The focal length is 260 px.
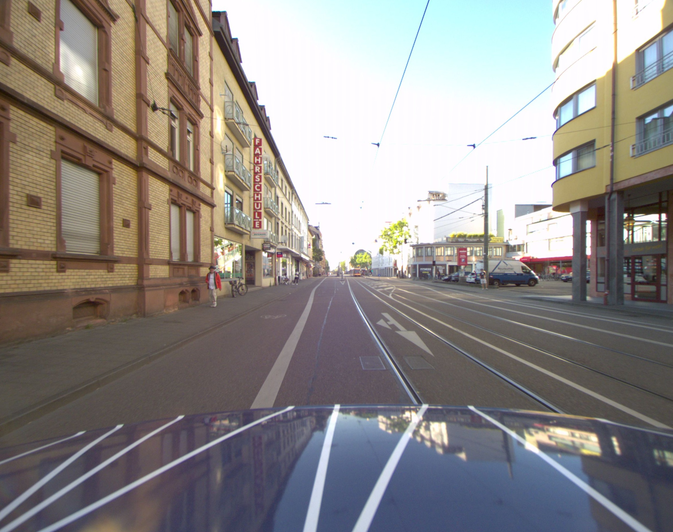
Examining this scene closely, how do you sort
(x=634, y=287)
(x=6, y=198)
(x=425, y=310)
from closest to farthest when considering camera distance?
(x=6, y=198)
(x=425, y=310)
(x=634, y=287)

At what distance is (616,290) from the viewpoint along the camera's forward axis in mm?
11192

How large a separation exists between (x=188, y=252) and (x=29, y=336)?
6158 millimetres

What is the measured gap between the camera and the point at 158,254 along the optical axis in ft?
28.4

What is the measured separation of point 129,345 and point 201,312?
4411 mm

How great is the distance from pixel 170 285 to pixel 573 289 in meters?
18.3

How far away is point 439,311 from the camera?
10.8 m

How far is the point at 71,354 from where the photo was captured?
192 inches

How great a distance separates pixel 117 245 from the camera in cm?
721

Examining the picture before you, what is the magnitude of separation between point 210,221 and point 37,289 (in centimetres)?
756

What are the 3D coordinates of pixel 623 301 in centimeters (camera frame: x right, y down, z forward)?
(1249, 157, 1122)

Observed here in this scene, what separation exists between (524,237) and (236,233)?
4808 centimetres

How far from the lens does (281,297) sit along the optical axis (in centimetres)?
1669

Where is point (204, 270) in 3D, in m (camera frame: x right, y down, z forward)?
(-5.90, 0.22, 11.64)

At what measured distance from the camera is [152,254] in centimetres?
833

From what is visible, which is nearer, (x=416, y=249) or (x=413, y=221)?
(x=416, y=249)

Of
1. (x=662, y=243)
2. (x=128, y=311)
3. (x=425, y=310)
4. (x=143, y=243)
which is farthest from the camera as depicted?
(x=662, y=243)

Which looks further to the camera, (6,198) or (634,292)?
(634,292)

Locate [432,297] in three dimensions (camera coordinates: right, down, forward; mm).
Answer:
(6085, 1981, 16334)

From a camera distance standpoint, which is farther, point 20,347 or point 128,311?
point 128,311

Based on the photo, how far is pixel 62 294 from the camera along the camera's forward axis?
5.69m

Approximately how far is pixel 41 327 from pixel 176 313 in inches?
161

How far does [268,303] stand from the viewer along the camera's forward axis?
44.4 ft
